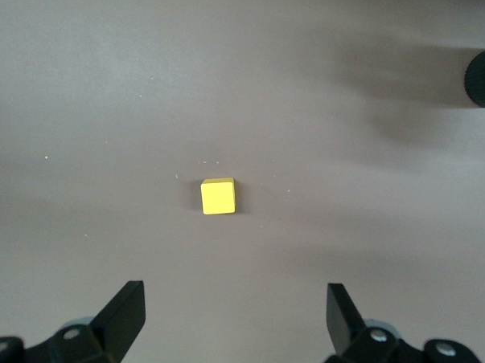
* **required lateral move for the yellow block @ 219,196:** left
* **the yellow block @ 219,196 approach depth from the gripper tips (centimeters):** 32.2
